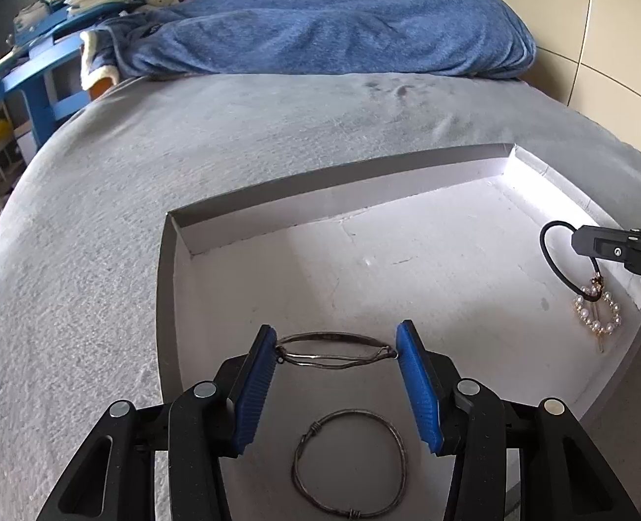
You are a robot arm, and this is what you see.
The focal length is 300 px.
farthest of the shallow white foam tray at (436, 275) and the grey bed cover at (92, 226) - The grey bed cover
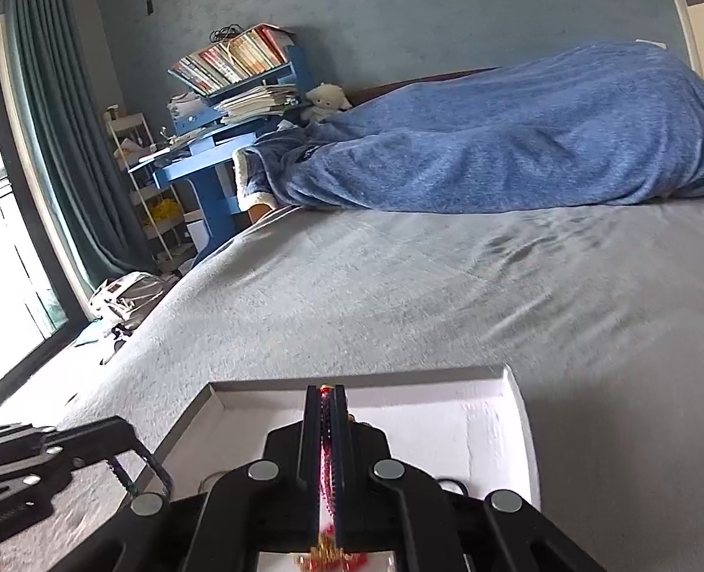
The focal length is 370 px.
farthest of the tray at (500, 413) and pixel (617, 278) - Pixel (617, 278)
